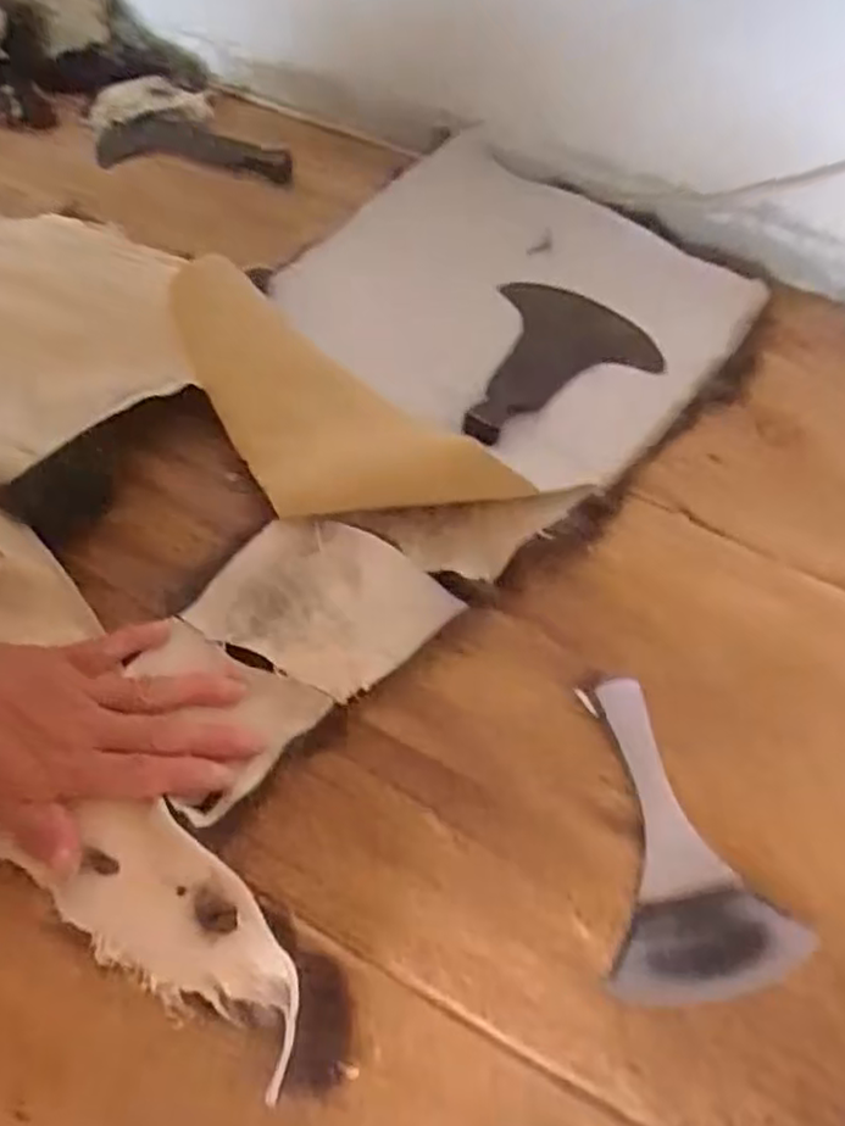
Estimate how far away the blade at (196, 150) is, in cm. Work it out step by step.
Endpoints: (98, 138), (291, 156)
Actual size ≈ 15.8 cm
Size in pixels = √((291 - 98)² + (156 - 138)²) = 194 px
Focal length ≈ 810 px
Distance from the camera = focal length · actual size / size in pixels = 810 · 15.8 / 194 = 66.0 cm
